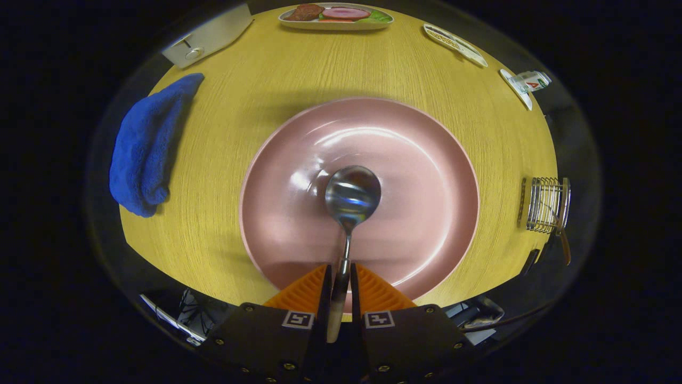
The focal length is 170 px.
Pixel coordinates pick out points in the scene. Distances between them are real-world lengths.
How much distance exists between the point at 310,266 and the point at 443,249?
131 mm

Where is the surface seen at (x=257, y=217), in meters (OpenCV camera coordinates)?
(-0.068, 0.017, 0.123)

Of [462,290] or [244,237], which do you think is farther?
[462,290]

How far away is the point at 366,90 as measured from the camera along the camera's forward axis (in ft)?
0.481

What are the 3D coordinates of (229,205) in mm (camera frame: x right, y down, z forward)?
(-107, 7, 136)

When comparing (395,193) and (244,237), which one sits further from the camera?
(395,193)

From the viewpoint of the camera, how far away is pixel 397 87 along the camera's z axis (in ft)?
0.493

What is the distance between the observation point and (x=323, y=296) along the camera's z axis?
9.0 cm

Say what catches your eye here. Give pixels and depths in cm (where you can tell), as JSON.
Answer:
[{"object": "pink plate", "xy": [298, 224], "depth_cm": 13.9}, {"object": "blue towel", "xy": [146, 146]}, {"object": "wire cutlery holder", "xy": [543, 205]}, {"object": "round wooden table", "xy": [319, 69], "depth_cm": 14.0}, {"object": "spoon", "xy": [351, 200], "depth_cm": 12.8}]

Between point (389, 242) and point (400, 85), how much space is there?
0.193m

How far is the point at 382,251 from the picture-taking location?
149 millimetres

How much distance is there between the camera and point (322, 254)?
14.3cm

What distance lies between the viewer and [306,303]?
81mm

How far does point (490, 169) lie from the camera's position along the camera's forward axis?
16.7 centimetres

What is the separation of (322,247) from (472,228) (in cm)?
14.6

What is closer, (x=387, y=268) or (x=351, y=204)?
(x=351, y=204)

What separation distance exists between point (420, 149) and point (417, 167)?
0.020 metres

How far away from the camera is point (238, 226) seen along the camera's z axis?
137mm
